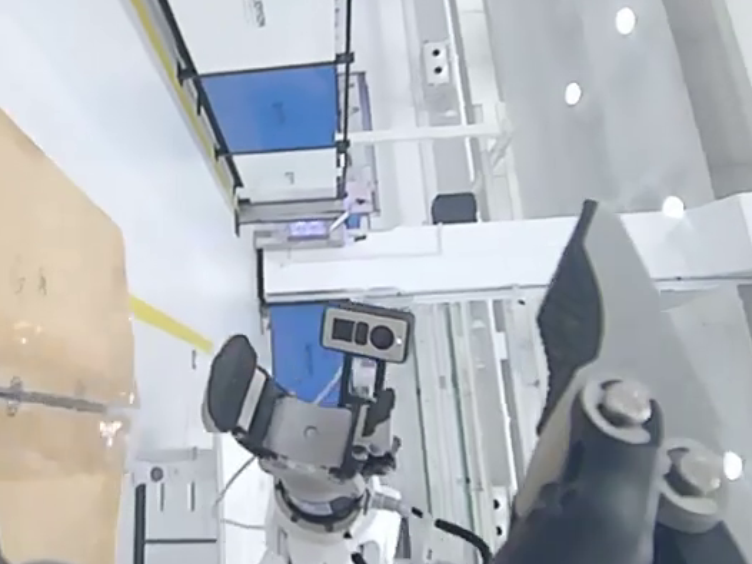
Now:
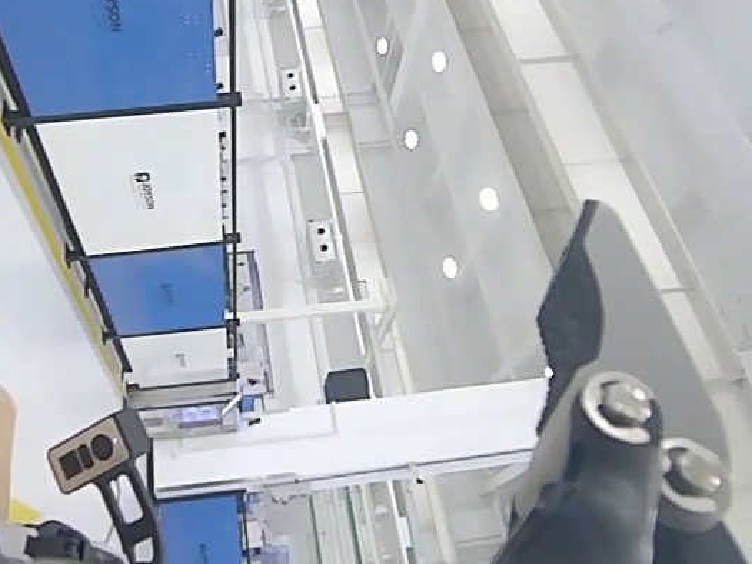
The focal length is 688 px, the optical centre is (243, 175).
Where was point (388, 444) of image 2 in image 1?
[492, 265]
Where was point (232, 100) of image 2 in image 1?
out of view
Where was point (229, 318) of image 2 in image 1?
[339, 139]
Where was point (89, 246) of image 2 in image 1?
[200, 65]
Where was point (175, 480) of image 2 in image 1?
[282, 286]
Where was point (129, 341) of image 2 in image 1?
[240, 158]
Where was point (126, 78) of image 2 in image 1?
out of view
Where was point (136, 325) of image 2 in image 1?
[247, 143]
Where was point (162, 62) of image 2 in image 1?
out of view
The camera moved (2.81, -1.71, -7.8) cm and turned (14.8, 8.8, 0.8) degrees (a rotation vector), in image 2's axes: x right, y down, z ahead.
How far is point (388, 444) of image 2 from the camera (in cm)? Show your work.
In image 1: (492, 265)
Lens distortion: small
Corrected for the turn = (492, 265) rotated by (-14.8, -8.8, -0.8) degrees = (393, 445)
Shift in x = 393 − 388 = 5 px, too small to triangulate
Depth ≈ 588.0 cm
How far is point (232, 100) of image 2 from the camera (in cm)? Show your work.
In image 1: out of view, so can't triangulate
Depth ≈ 346.5 cm
